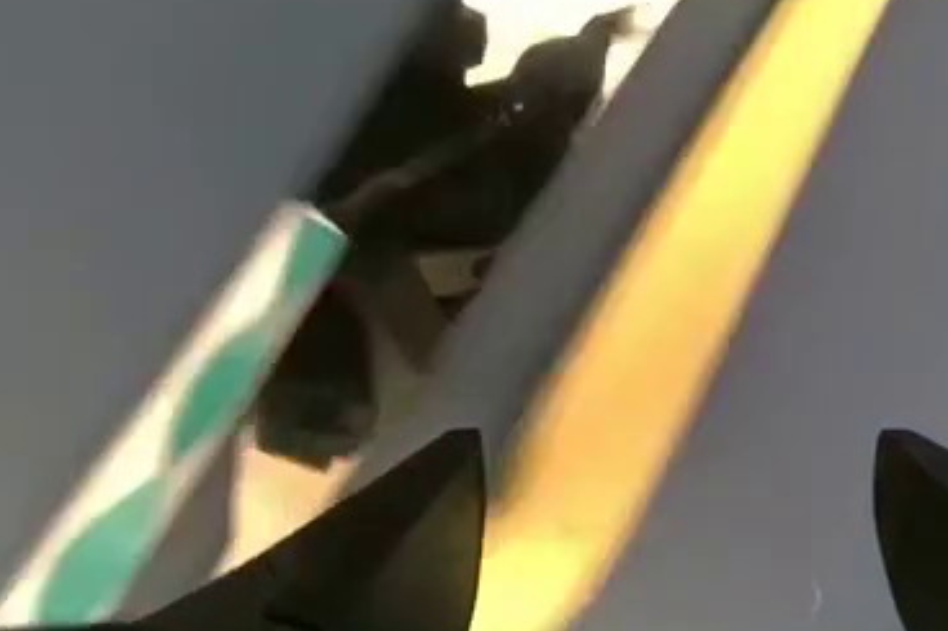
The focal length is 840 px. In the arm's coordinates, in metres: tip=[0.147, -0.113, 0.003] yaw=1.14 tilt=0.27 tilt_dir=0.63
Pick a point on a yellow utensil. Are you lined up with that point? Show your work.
Yellow utensil: at (668, 289)
Spot straight below the gripper: (647, 418)
Gap right in the image: about 0.003 m
Gap up in the image: about 0.019 m
Image right, in the arm's axes = (cos(yaw), sin(yaw)) = (cos(1.14), sin(1.14)) = (0.418, 0.909)
Image up, in the arm's axes = (-sin(yaw), cos(yaw)) = (-0.909, 0.418)
Move = gap right * image right + gap up * image up = 0.003 * (0.418, 0.909) + 0.019 * (-0.909, 0.418) = (-0.016, 0.011) m
Goal = tip + move = (0.147, -0.113) + (-0.016, 0.011) = (0.131, -0.102) m
Length of the move = sqrt((-0.016)^2 + 0.011^2) = 0.019 m
Lined up (within 0.02 m)? 0.019 < 0.02, so yes
